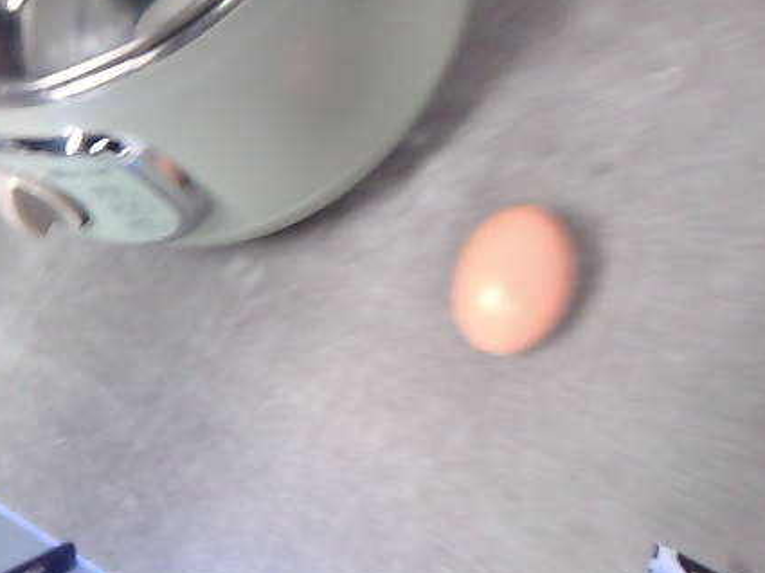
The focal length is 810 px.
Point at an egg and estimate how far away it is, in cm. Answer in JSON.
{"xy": [517, 274], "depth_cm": 30.1}
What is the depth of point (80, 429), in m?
0.392
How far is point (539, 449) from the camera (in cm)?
32.2
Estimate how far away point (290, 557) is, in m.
0.345
